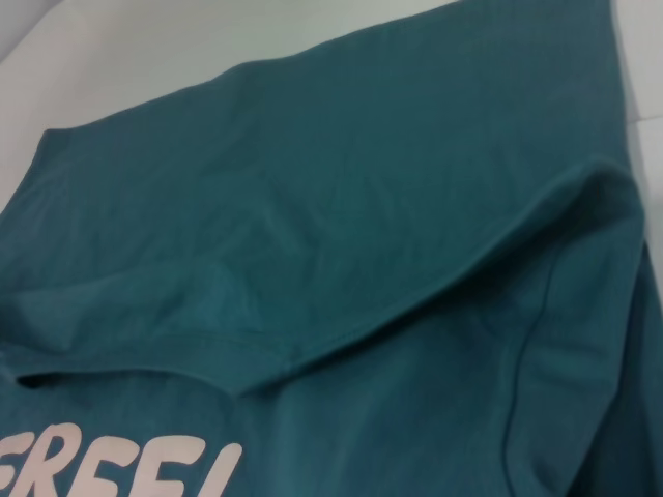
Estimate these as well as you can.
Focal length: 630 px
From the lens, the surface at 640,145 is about 305 mm away.
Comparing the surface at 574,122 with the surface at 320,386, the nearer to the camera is the surface at 320,386.
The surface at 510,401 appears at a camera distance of 241 mm.
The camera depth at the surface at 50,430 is 354 mm.
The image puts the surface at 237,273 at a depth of 373 mm.
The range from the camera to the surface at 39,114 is 733 mm.
